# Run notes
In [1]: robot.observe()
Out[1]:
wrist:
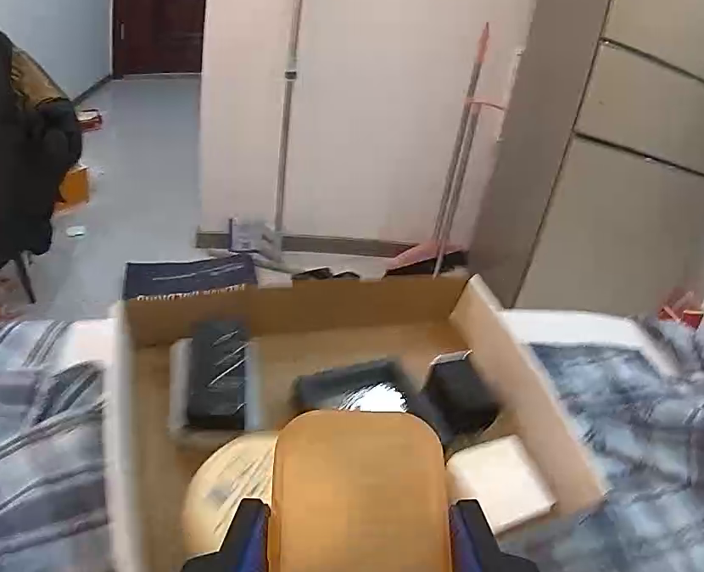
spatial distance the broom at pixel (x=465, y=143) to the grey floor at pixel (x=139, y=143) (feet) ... 6.2
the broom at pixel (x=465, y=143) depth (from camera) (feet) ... 4.5
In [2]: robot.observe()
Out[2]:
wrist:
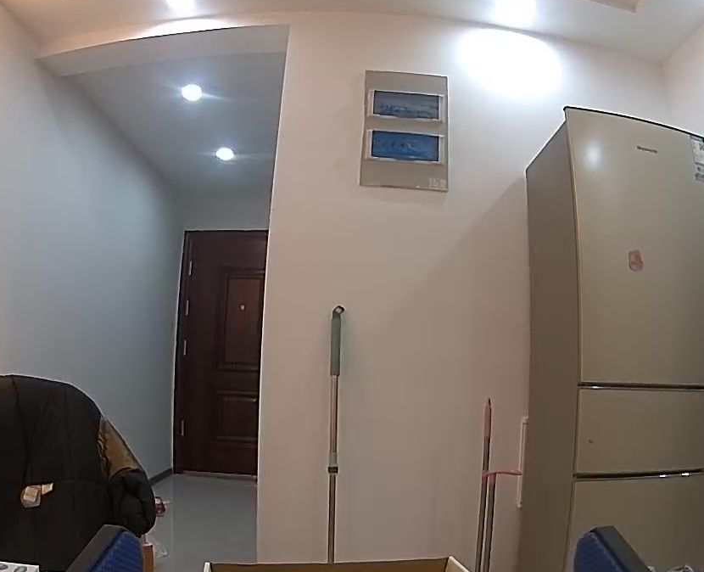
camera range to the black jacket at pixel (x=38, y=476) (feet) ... 3.9
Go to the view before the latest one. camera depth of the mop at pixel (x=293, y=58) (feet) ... 4.6
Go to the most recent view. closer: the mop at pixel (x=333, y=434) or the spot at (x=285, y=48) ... mop at pixel (x=333, y=434)
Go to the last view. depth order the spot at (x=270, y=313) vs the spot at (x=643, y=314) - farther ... spot at (x=270, y=313)
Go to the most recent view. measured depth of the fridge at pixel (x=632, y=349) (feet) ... 4.2
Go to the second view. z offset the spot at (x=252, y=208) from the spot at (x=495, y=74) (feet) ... 8.6
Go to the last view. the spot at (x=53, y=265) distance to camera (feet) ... 7.9
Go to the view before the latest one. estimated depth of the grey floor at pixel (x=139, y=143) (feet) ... 8.4
